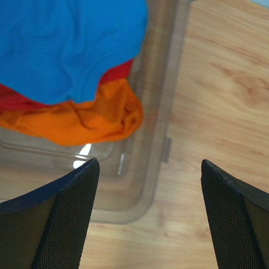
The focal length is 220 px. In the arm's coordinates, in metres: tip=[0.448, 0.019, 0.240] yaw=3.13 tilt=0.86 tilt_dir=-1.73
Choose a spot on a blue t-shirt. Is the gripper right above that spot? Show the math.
Blue t-shirt: at (52, 50)
Spot straight below the gripper: (128, 147)
Offset right in the image ≈ -0.095 m
Offset up in the image ≈ 0.119 m
Image right, in the arm's axes = (cos(yaw), sin(yaw)) = (cos(3.13), sin(3.13)) = (-1.000, 0.012)
Image up, in the arm's axes = (-sin(yaw), cos(yaw)) = (-0.012, -1.000)
Move = offset right * image right + offset up * image up = -0.095 * (-1.000, 0.012) + 0.119 * (-0.012, -1.000) = (0.094, -0.120) m
Goal = tip + move = (0.448, 0.019) + (0.094, -0.120) = (0.542, -0.101) m
Length of the move = sqrt(0.094^2 + (-0.120)^2) = 0.152 m
Lined up (within 0.02 m)? 0.152 >= 0.02, so no
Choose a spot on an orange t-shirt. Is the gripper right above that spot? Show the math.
Orange t-shirt: at (81, 117)
Spot straight below the gripper: (128, 147)
Offset right in the image ≈ -0.072 m
Offset up in the image ≈ 0.044 m
Image right, in the arm's axes = (cos(yaw), sin(yaw)) = (cos(3.13), sin(3.13)) = (-1.000, 0.012)
Image up, in the arm's axes = (-sin(yaw), cos(yaw)) = (-0.012, -1.000)
Move = offset right * image right + offset up * image up = -0.072 * (-1.000, 0.012) + 0.044 * (-0.012, -1.000) = (0.071, -0.045) m
Goal = tip + move = (0.448, 0.019) + (0.071, -0.045) = (0.519, -0.026) m
Length of the move = sqrt(0.071^2 + (-0.045)^2) = 0.084 m
Lined up (within 0.02 m)? 0.084 >= 0.02, so no
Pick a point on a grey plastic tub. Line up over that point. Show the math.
Grey plastic tub: at (161, 101)
Spot straight below the gripper: (128, 147)
Offset right in the image ≈ 0.038 m
Offset up in the image ≈ 0.065 m
Image right, in the arm's axes = (cos(yaw), sin(yaw)) = (cos(3.13), sin(3.13)) = (-1.000, 0.012)
Image up, in the arm's axes = (-sin(yaw), cos(yaw)) = (-0.012, -1.000)
Move = offset right * image right + offset up * image up = 0.038 * (-1.000, 0.012) + 0.065 * (-0.012, -1.000) = (-0.039, -0.065) m
Goal = tip + move = (0.448, 0.019) + (-0.039, -0.065) = (0.409, -0.046) m
Length of the move = sqrt((-0.039)^2 + (-0.065)^2) = 0.076 m
Already lined up (within 0.02 m)? 0.076 >= 0.02, so no
